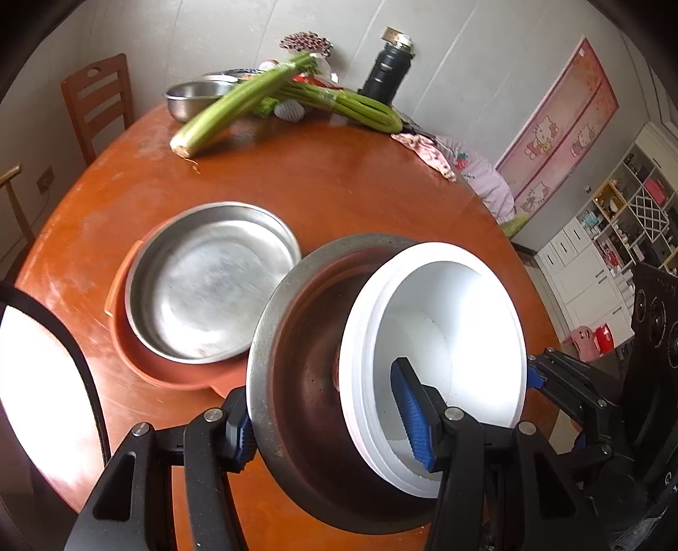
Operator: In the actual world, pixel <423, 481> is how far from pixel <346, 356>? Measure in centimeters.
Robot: 6.3 cm
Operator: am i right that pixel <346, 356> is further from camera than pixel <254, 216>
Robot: nope
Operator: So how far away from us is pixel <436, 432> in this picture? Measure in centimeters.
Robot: 7.2 cm
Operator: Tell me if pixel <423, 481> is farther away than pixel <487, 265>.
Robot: nope
